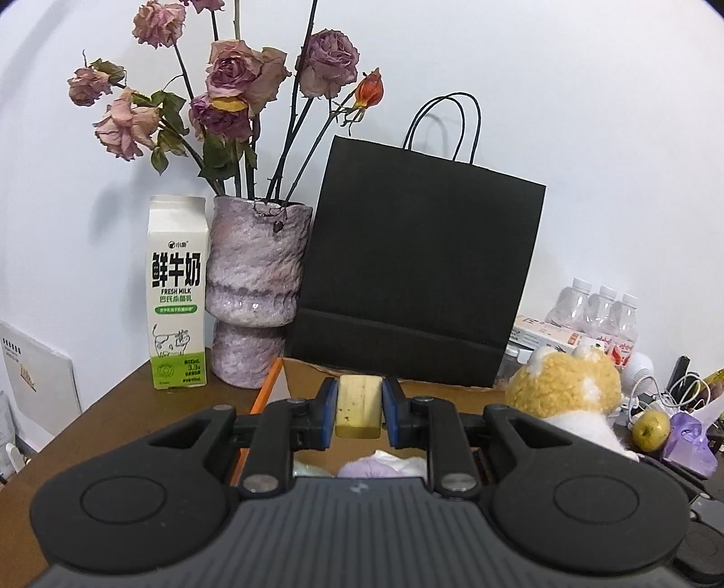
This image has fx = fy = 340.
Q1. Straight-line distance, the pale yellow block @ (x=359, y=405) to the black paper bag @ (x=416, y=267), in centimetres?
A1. 25.9

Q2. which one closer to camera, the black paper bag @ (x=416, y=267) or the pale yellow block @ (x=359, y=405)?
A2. pale yellow block

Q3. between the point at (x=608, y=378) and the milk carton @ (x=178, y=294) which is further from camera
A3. milk carton @ (x=178, y=294)

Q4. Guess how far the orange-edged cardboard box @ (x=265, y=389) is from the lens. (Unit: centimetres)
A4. 29.7

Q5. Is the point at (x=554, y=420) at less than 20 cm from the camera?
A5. Yep.

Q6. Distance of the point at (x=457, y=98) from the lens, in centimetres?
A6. 40.7

